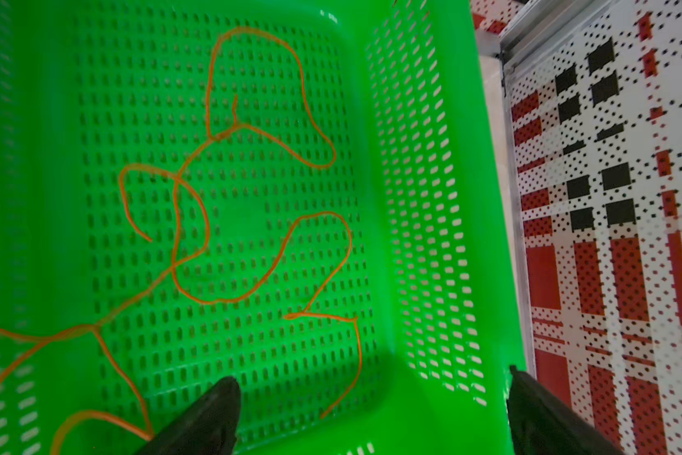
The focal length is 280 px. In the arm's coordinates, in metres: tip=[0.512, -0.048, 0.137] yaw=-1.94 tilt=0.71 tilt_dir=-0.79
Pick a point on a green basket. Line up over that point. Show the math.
Green basket: at (90, 81)
Where the gripper would land: (319, 343)
Error right in the image ≈ -0.144 m
Error up in the image ≈ 0.153 m
Image right, in the arm's axes = (cos(yaw), sin(yaw)) = (cos(-1.94), sin(-1.94)) = (-0.361, -0.933)
Image up, in the arm's axes = (-sin(yaw), cos(yaw)) = (0.933, -0.361)
Move = error right × image right + error up × image up = -0.144 × (-0.361, -0.933) + 0.153 × (0.933, -0.361) = (0.195, 0.079) m
Target = tip + move = (0.512, -0.048) + (0.195, 0.079) = (0.707, 0.031) m
Distance to move = √(0.195² + 0.079²) = 0.210 m
Already lined up (within 0.02 m)? 0.210 ≥ 0.02, so no
